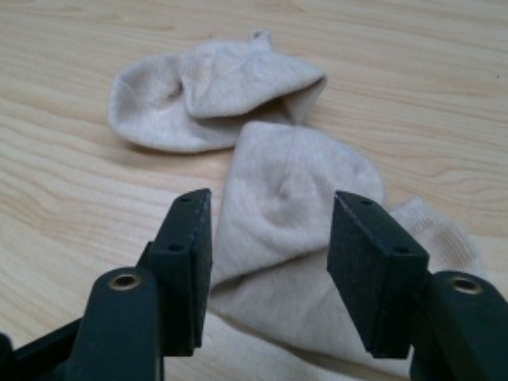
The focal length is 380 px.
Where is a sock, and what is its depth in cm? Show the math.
Pixel: (187, 98)
Opposite edges: (110, 122), (318, 69)
Span in the image = sqrt((318 - 110)^2 + (122 - 69)^2) = 215 px
Real span ≈ 10.5 cm
Depth = focal length * real span / span in the image = 380 * 10.5 / 215 = 18.6 cm
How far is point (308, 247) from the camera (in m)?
0.140
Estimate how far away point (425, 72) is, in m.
0.234
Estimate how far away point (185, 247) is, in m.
0.074
